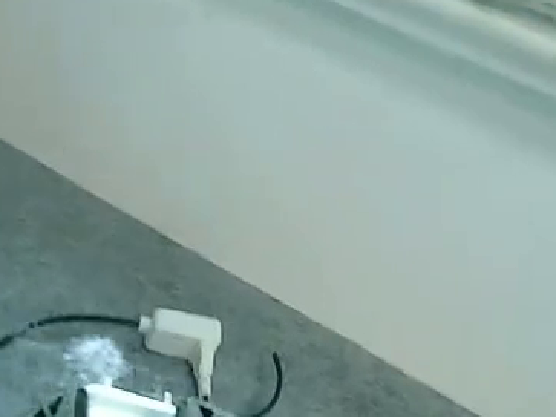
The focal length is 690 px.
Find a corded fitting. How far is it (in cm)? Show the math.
Location: (172, 333)
Opposite edges: (146, 346), (214, 359)
Size in pixels = sqrt((214 - 146)^2 + (359 - 346)^2) = 69 px
Real size ≈ 4.6 cm
Distance from the camera = focal length * real size / size in pixels = 690 * 4.6 / 69 = 46.0 cm
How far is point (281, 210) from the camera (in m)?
0.559
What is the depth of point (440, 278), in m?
0.509
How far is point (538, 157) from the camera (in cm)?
43.5
